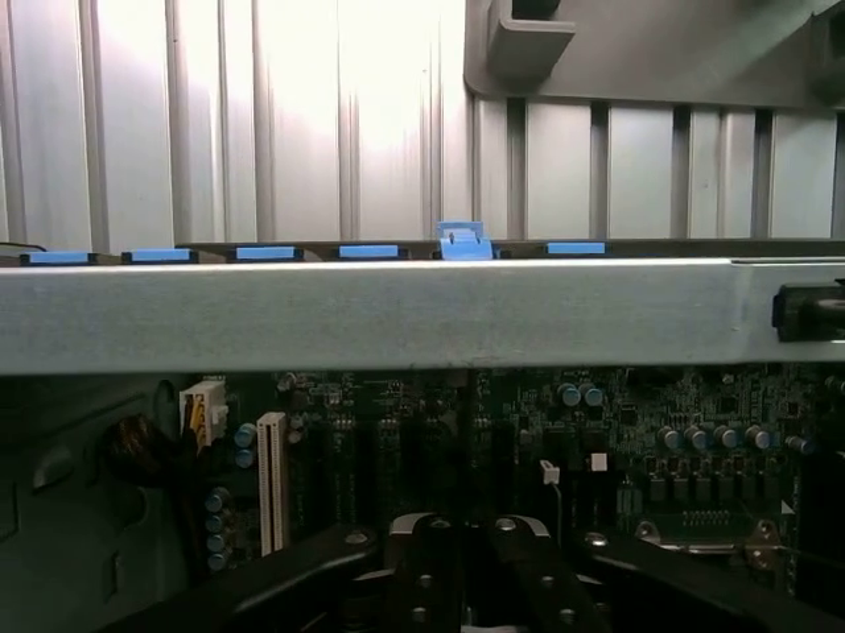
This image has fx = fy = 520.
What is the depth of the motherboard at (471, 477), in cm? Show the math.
Physical size ≈ 27.3 cm
Edges: (203, 477), (799, 477)
Apparent size = 799 − 203 = 596 px
Distance from the camera = focal length × physical size ÷ apparent size = 520 × 27.3 ÷ 596 = 23.8 cm
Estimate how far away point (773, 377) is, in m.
0.235
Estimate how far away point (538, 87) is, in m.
0.239
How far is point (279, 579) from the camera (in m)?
0.086
